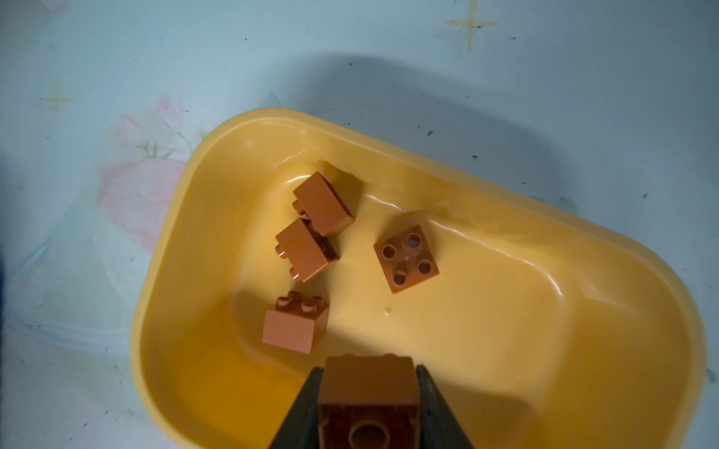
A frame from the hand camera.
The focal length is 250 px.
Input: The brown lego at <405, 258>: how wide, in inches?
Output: Approximately 1.3 in.
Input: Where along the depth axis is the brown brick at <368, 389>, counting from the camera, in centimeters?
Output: Approximately 7.3 cm.
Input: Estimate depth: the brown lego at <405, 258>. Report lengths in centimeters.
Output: Approximately 16.1 cm.
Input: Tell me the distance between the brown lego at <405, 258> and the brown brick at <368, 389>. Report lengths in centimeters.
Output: Approximately 9.5 cm.
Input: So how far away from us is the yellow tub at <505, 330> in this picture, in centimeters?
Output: Approximately 17.4 cm.
